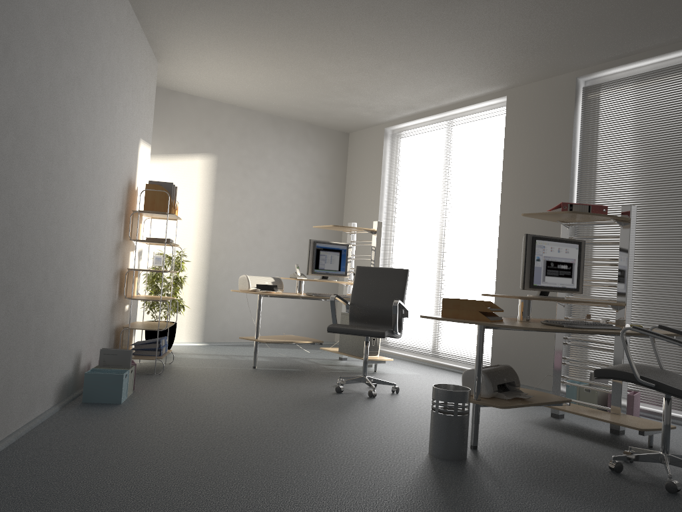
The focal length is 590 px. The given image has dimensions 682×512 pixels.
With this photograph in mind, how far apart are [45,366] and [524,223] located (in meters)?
4.36

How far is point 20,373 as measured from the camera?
120 inches

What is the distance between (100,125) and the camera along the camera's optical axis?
4.13 metres

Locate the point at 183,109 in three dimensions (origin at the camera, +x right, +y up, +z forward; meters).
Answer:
(-1.87, 1.74, 7.03)

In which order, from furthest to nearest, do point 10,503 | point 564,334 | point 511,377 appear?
point 564,334, point 511,377, point 10,503

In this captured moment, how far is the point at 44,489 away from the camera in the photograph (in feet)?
7.77

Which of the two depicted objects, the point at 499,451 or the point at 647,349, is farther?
the point at 647,349

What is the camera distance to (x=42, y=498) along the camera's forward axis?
2.27 meters

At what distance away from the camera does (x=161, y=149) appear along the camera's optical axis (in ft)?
22.6

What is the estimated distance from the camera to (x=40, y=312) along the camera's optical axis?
3.26m

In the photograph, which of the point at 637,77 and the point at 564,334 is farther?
the point at 637,77

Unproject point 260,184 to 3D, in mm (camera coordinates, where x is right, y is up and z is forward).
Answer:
(-1036, 924, 7621)

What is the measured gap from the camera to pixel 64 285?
363cm

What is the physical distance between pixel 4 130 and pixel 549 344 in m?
4.66

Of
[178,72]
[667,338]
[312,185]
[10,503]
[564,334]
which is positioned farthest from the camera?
[312,185]

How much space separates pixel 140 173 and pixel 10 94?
2951 millimetres

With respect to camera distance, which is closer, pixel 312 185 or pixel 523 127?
pixel 523 127

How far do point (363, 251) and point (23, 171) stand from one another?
17.7ft

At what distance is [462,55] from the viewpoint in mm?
5298

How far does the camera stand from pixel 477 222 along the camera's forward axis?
6550mm

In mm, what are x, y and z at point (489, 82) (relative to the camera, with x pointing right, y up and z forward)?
(1496, 1743, 5934)

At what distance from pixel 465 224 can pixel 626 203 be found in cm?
196

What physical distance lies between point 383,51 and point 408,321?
10.7 ft
